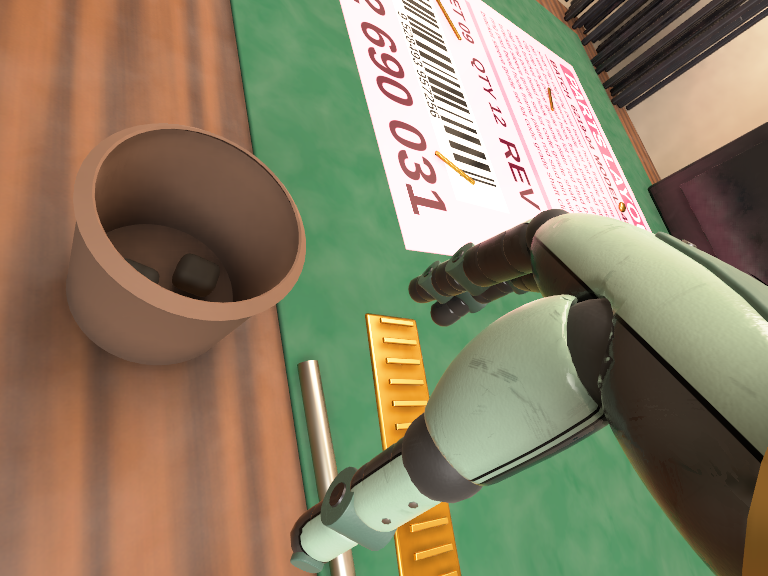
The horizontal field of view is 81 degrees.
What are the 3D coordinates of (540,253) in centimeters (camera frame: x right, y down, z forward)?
(3.5, -0.8, 10.0)

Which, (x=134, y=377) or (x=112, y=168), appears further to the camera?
(x=134, y=377)

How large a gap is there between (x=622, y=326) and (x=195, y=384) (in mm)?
271

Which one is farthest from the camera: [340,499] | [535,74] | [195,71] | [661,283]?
[535,74]

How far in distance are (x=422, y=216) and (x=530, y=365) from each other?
428 mm

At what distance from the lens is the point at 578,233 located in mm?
94

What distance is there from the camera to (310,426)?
30.8 centimetres

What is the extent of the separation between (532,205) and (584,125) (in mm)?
470

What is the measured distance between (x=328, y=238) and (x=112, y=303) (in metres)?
0.21

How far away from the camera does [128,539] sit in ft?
0.76

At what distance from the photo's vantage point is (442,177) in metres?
0.55

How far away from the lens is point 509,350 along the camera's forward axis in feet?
0.25

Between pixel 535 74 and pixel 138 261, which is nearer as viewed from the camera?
pixel 138 261

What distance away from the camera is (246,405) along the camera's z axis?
298 mm

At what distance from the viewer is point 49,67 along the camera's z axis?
309mm

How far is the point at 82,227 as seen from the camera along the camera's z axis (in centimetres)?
18.8

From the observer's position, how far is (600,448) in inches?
20.62

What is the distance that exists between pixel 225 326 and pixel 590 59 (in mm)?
1496

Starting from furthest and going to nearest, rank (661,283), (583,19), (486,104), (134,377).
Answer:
(583,19) → (486,104) → (134,377) → (661,283)

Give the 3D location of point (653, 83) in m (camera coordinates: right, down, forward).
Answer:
(0.748, -0.567, 1.247)

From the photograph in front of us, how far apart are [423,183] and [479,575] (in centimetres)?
38.5

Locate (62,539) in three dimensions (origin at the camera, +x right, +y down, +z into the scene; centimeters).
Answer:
(-15.5, 12.1, 21.7)

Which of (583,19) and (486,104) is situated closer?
(486,104)
